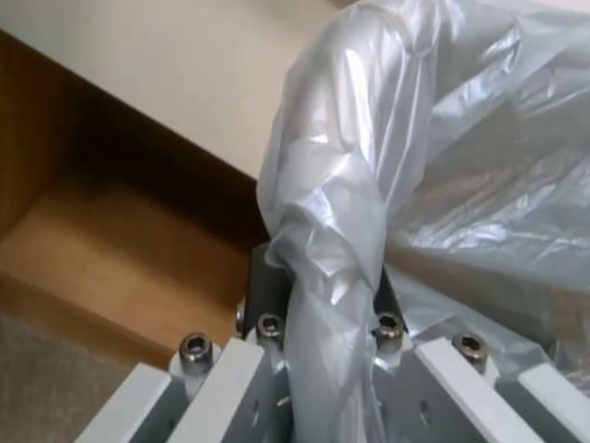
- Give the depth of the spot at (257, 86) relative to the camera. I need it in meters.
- 0.281 m
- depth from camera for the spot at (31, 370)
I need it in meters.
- 0.397 m
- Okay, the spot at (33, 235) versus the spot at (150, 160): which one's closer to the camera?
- The spot at (33, 235)
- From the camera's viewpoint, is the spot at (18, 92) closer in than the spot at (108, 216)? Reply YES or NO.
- YES
